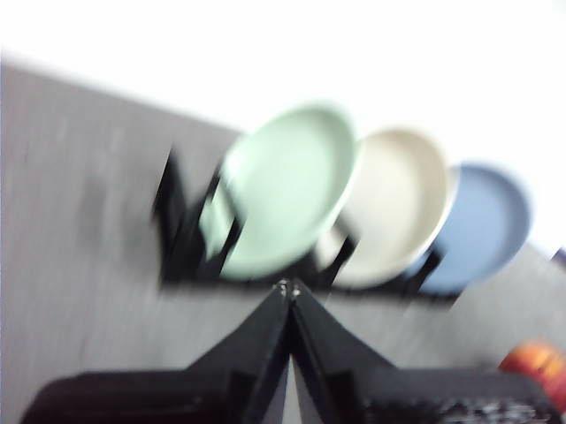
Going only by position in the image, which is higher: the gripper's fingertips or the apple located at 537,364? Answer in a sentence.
In the image, the gripper's fingertips appear higher than the apple located at 537,364.

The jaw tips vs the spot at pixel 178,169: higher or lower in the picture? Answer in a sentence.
The jaw tips are lower in the picture.

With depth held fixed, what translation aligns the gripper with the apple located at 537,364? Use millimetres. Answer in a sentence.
To face the apple located at 537,364 head-on, the hand should translate 252 mm right and 216 mm down.

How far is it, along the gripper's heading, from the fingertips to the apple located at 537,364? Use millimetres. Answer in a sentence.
Counting only the direction the gripper points, the apple located at 537,364 is ahead of the jaw tips by 214 mm.

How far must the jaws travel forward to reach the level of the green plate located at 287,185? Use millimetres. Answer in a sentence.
Along where the gripper points, the separation between its tips and the green plate located at 287,185 is 297 mm.

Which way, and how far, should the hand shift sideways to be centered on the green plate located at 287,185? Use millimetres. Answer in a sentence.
To line the gripper up with the green plate located at 287,185, it needs to move 2 mm left.

